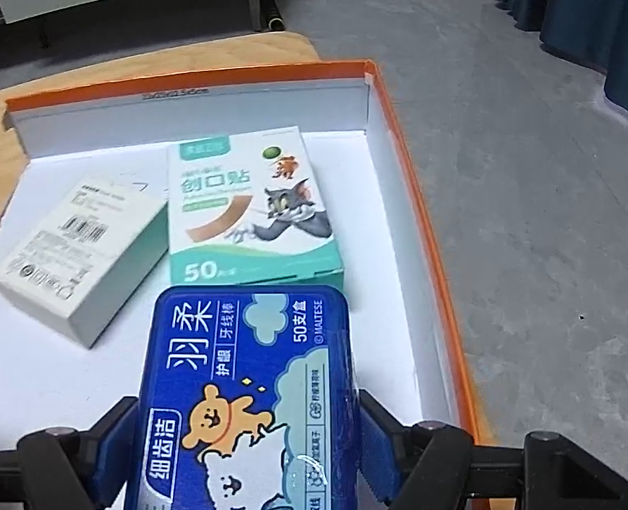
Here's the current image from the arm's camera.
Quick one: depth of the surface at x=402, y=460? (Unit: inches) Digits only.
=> 3.8
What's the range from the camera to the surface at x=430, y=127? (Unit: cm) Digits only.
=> 98.9
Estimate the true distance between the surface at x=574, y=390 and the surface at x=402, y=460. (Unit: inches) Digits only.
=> 25.2
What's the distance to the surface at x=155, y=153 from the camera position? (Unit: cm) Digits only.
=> 31.0
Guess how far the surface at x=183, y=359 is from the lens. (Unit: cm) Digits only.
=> 12.8
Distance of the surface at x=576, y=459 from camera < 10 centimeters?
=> Yep
